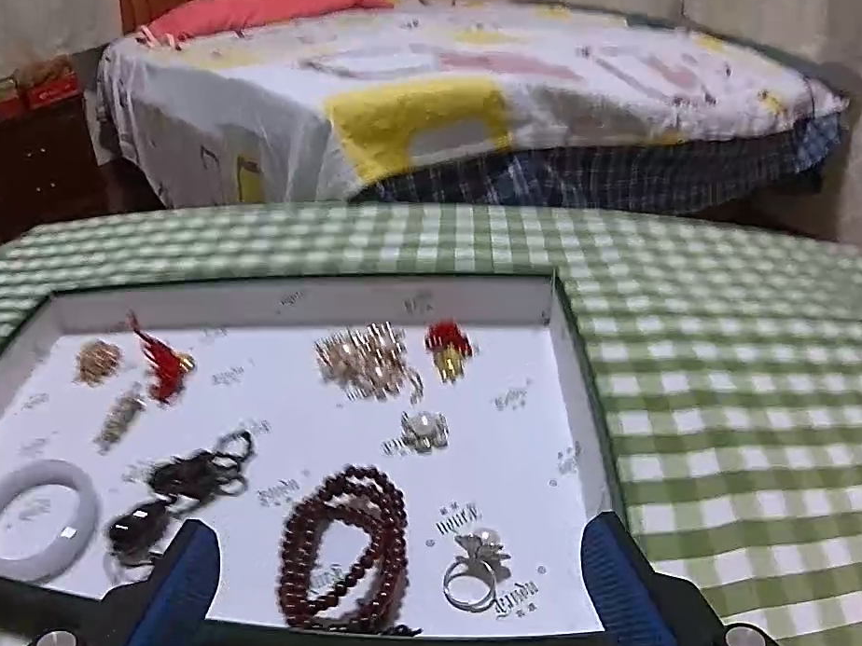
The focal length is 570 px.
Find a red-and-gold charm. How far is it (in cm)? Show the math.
Position in the image: (448, 343)
Opposite edges: (436, 323), (463, 373)
Span in the image = sqrt((463 - 436)^2 + (373 - 323)^2) = 57 px
Actual span: about 3.1 cm
Distance = focal length * actual span / span in the image = 570 * 3.1 / 57 = 31.0 cm
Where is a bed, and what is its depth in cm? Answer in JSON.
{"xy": [469, 101], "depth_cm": 57.3}
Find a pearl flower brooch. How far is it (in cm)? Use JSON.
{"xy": [424, 427], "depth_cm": 25.9}
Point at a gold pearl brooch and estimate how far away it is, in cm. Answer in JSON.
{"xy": [367, 357], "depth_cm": 30.4}
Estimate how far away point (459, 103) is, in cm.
56.9
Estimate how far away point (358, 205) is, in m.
0.527
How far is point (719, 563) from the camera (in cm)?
19.7
